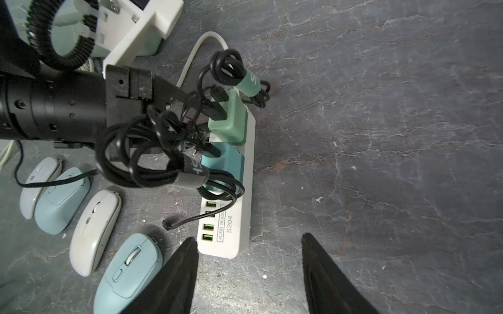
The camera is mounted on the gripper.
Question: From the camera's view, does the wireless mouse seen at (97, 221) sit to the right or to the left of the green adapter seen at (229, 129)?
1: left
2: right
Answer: 1

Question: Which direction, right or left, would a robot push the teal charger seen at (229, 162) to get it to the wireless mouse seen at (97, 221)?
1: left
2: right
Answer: 1

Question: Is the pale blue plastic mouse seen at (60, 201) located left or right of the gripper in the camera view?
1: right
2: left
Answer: 2

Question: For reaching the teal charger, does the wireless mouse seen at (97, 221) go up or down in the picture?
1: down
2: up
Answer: 2

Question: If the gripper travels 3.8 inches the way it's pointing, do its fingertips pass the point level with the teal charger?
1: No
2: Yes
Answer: 2

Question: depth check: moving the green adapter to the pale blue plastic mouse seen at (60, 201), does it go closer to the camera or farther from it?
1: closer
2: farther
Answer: 2

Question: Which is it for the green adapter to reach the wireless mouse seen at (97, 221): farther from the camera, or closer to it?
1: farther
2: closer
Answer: 1

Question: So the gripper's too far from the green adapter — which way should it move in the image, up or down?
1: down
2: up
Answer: 2

